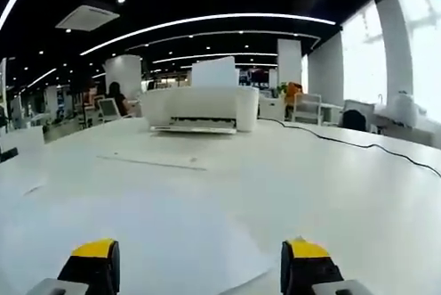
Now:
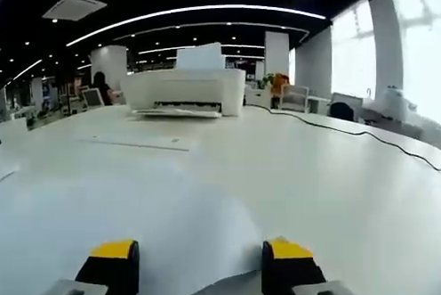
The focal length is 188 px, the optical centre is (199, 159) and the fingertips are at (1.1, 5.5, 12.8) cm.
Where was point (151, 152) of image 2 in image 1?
[169, 171]
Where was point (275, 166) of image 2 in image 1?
[285, 185]
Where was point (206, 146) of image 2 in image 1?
[222, 164]
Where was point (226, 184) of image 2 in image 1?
[240, 204]
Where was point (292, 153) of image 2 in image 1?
[302, 171]
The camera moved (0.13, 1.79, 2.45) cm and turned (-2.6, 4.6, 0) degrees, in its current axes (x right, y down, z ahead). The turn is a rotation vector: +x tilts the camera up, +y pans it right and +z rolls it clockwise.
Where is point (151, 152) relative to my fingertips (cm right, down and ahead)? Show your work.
Same point in image 1: (169, 171)
Lens distortion: small
Without the rotation = (169, 171) rotated by (2.6, -4.6, 0) degrees = (153, 163)
Shift in y = 163 - 152 = 11 px
Pixels from centre = 163 - 159 = 4 px
Depth = (focal length × move down - pixels from centre × move ahead) / shift = (188 × 1.79 - 4 × 2.45) / 11 = (336.52 - 9.8) / 11 = 326.72 / 11 = 29.7 cm
Right of the camera ≈ -7.8 cm
Down from the camera ≈ -1.0 cm
Offset = (right, down, depth) - fingertips = (-7.8, -1.0, 29.7) - (1.1, 5.5, 12.8) = (-8.9, -6.5, 16.9) cm
Would the fingertips close on that exact spot? no
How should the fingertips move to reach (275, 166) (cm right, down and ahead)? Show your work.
Same point in image 1: (285, 185)
Lens distortion: too large to triangulate
Depth ≈ 24.3 cm
Right of the camera ≈ 10.4 cm
Down from the camera ≈ 1.0 cm
Offset = (right, down, depth) - fingertips = (10.4, 1.0, 24.3) - (1.1, 5.5, 12.8) = (9.3, -4.5, 11.5) cm
Would the fingertips close on that exact spot? no
